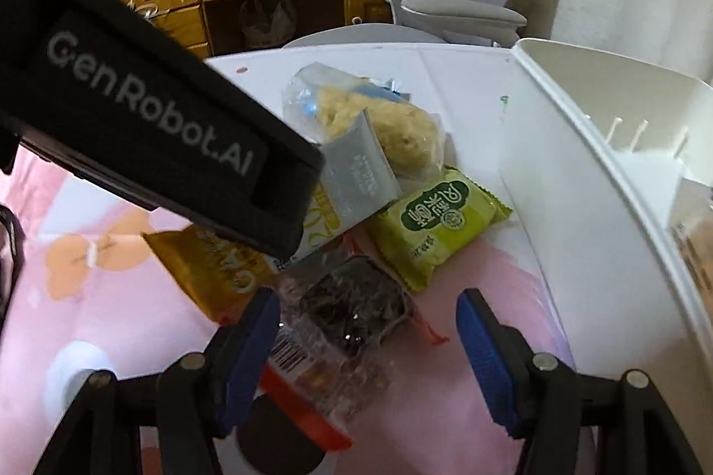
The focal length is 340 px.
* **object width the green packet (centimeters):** 3.9
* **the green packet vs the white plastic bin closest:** white plastic bin
